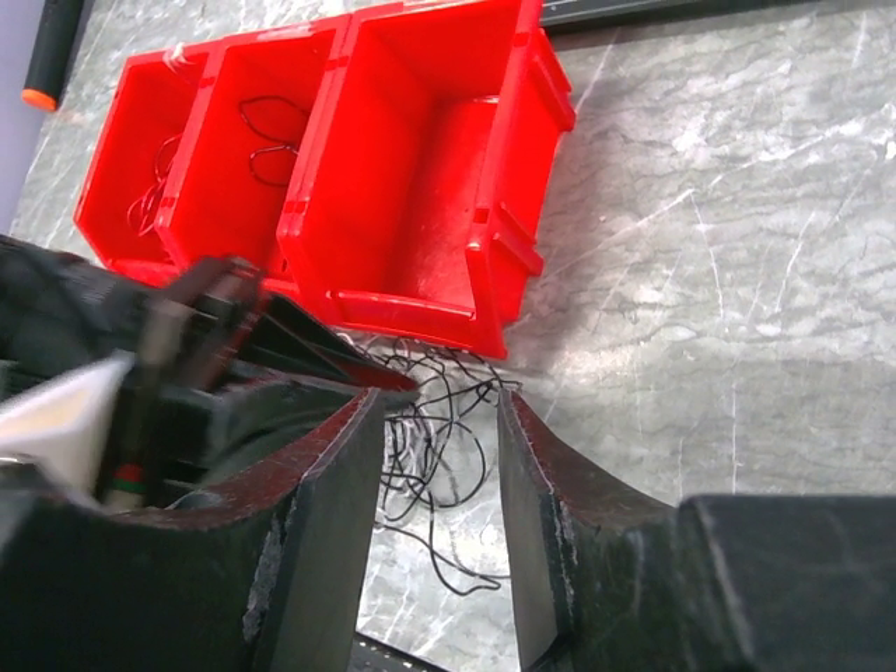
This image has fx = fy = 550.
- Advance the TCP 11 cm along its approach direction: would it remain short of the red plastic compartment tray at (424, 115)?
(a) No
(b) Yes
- b
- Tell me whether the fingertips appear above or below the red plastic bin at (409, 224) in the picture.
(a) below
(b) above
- a
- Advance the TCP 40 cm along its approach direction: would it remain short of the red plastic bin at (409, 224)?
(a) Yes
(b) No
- b
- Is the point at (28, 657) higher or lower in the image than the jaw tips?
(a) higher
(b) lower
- b
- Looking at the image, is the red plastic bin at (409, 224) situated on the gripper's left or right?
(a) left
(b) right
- a
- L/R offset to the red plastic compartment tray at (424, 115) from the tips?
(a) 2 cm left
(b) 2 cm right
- a
